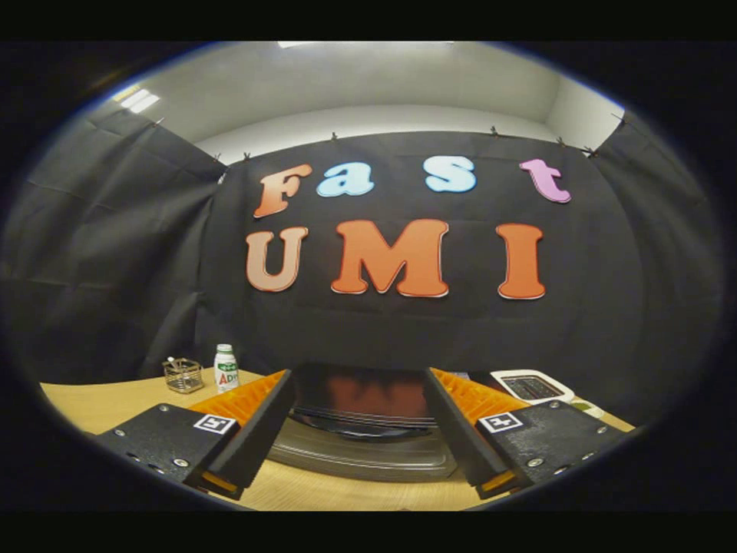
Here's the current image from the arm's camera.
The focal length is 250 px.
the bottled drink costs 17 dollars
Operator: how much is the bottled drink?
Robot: 17 dollars
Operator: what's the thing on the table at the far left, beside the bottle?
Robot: a small wire basket
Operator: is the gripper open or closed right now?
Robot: it's open, with a wide gap between the two fingers.
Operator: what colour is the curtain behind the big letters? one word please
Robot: black
Operator: Guess how far the green label @ <225, 368> is from the lens. A rough figure will do. Don't use digits.
Robot: four hundred ninety-nine millimetres
